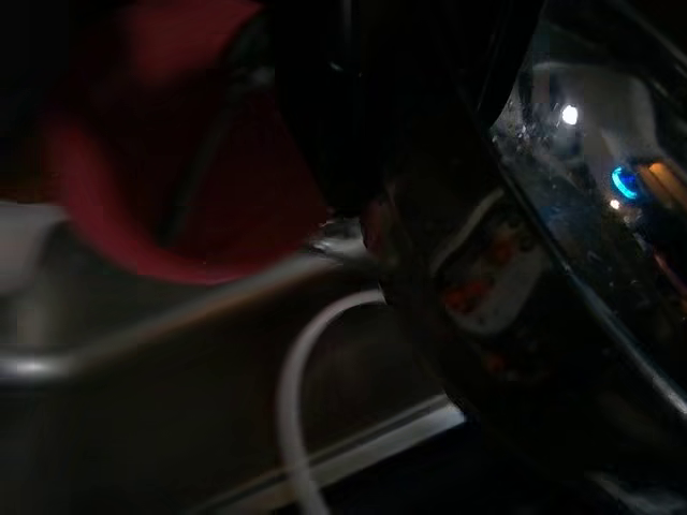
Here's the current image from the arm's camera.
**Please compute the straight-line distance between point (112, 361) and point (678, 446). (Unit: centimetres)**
42.8 cm

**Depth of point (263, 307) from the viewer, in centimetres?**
41.5 cm

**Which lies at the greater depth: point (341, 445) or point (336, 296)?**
Point (336, 296)

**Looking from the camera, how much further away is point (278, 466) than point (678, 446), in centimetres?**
26.3 cm

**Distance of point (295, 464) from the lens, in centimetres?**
32.6 cm

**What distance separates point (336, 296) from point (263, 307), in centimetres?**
7.2 cm

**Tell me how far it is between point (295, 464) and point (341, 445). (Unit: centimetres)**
3.8 cm

